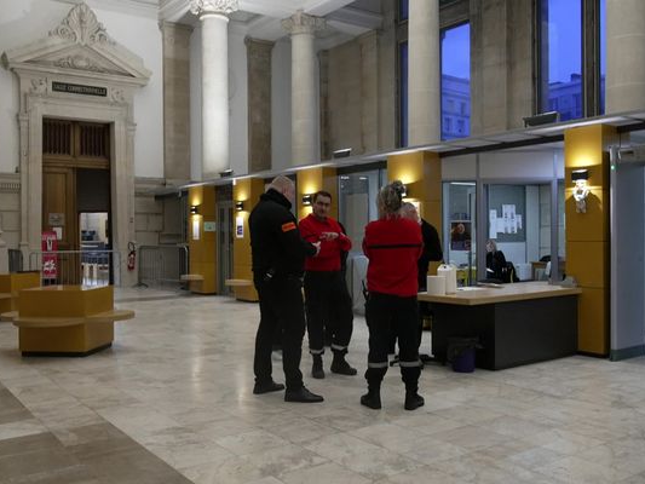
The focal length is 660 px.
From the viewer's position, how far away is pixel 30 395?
5.73 metres

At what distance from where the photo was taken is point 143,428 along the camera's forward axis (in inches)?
186

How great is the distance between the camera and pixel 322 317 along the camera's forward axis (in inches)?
253

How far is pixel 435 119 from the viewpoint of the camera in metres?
13.1

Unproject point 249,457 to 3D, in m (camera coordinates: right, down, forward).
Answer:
(-0.45, 1.35, 4.10)

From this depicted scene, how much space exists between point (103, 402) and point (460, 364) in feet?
11.4

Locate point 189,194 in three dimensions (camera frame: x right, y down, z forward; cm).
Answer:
(-333, -120, 1647)

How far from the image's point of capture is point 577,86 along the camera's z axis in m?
14.8

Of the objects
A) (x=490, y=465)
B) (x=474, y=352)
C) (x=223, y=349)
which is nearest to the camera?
(x=490, y=465)

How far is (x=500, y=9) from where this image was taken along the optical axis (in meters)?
16.0

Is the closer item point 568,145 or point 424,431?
point 424,431

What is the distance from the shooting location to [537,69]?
15.6 meters

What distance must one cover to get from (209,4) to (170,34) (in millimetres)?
2606

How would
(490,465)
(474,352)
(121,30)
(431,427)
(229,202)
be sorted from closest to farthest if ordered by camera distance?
(490,465) → (431,427) → (474,352) → (229,202) → (121,30)

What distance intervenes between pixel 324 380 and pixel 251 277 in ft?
25.6

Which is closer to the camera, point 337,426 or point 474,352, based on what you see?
point 337,426

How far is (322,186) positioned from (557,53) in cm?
715

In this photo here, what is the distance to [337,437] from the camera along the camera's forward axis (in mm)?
4509

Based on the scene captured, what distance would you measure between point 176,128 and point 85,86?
274cm

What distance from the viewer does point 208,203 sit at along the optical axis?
15.8 metres

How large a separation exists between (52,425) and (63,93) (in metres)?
14.5

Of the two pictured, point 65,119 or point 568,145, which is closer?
point 568,145

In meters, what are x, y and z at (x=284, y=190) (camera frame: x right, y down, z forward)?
(-0.32, -0.43, 5.54)
